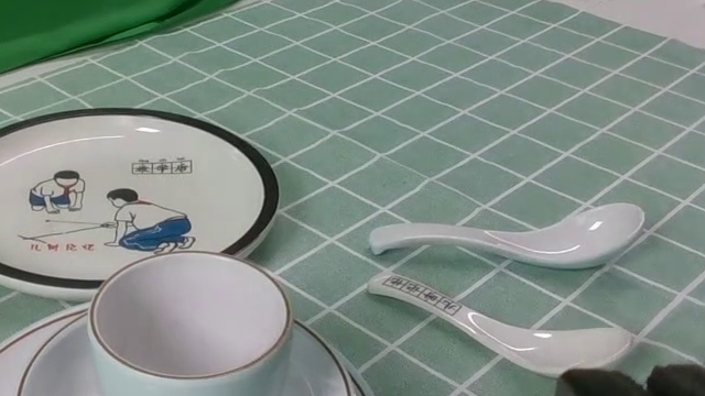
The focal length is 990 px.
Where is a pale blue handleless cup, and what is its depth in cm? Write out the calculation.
Position in the image: (192, 311)
Edges: (96, 375), (286, 375)
Size in the image = 286 - 96 = 190 px
True size ≈ 6.7 cm
Depth = focal length × true size / size in the image = 990 × 6.7 / 190 = 34.9 cm
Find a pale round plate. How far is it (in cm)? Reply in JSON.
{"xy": [89, 190], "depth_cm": 58.3}
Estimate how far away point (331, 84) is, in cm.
73.8
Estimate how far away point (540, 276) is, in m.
0.541
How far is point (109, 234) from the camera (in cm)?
54.7
